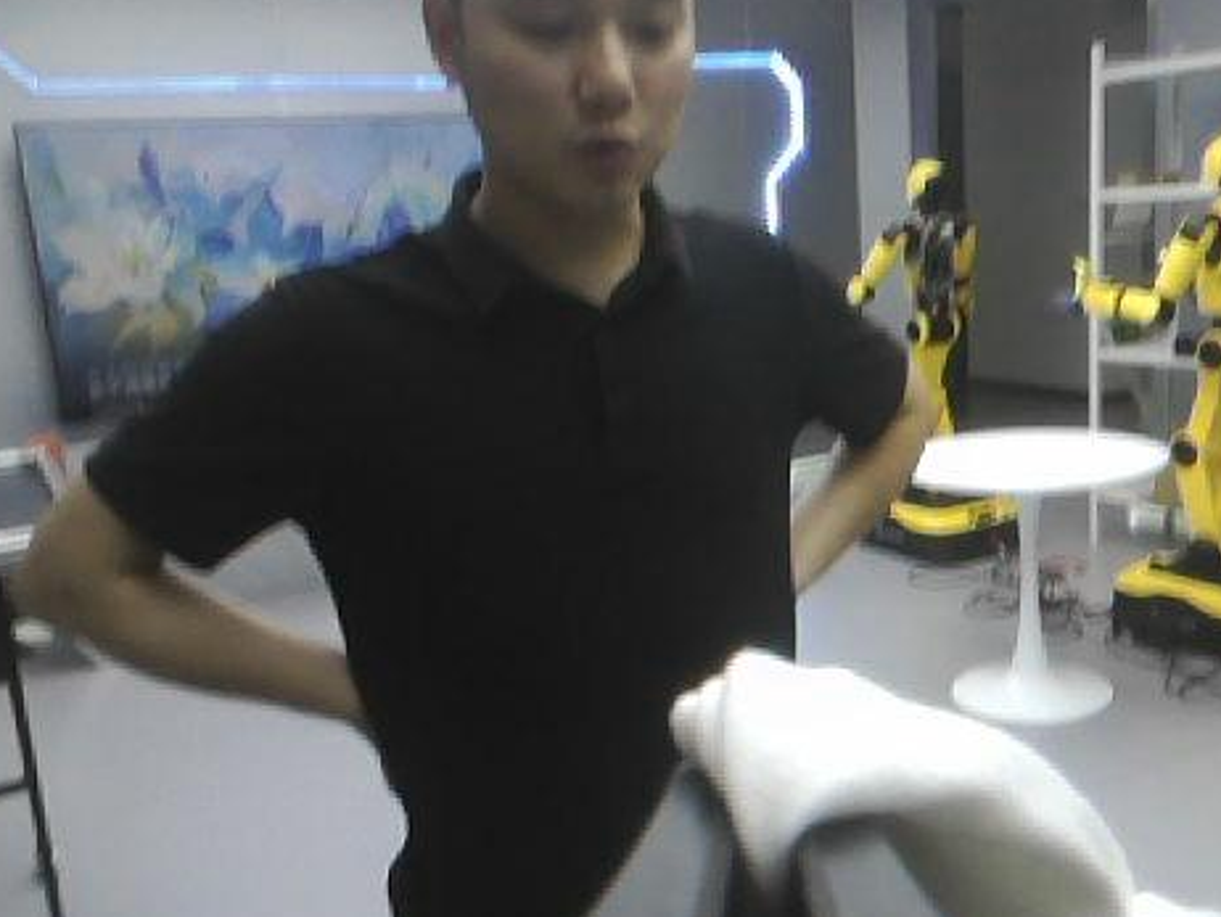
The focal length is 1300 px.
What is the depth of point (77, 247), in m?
5.03
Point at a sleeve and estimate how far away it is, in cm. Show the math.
Location: (225, 461)
Edge pixels: (177, 377), (310, 509)
Span in pixels = √((310 − 177)² + (509 − 377)²) = 187 px
True span ≈ 13.3 cm
Distance = focal length × true span / span in pixels = 1300 × 13.3 / 187 = 92.5 cm
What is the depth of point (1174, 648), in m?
4.30
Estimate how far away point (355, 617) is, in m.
0.94
